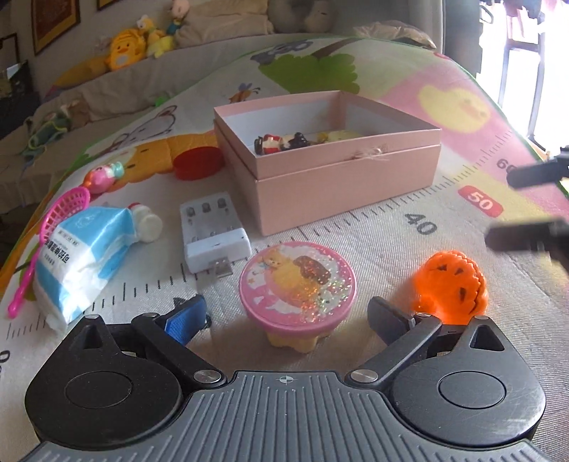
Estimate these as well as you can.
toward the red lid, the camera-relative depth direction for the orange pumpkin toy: farther
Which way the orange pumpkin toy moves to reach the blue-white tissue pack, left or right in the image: left.
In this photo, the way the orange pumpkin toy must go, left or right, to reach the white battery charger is left.
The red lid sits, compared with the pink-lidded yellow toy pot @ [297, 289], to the left in the photo.
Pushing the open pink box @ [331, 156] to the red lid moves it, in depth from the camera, farther
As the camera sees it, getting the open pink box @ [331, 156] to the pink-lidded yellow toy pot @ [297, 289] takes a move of 29 mm left, 83 mm down and 76 mm back.
